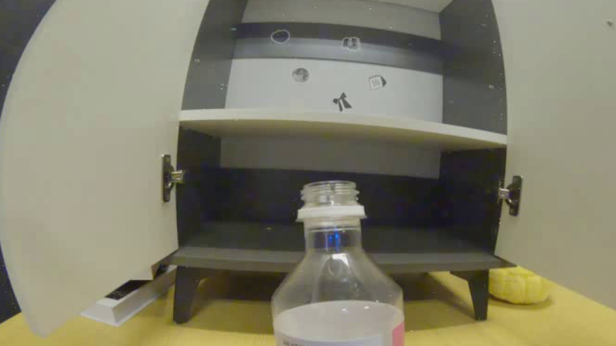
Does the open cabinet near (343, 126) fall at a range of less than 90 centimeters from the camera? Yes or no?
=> Yes.
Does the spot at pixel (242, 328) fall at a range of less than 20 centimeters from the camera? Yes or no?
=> No.
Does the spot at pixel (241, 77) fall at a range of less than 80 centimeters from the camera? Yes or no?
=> Yes.
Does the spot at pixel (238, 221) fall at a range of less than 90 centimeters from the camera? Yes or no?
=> Yes.
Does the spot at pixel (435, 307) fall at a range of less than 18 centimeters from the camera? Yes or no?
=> No.
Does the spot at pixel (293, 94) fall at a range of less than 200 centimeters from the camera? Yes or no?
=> Yes.
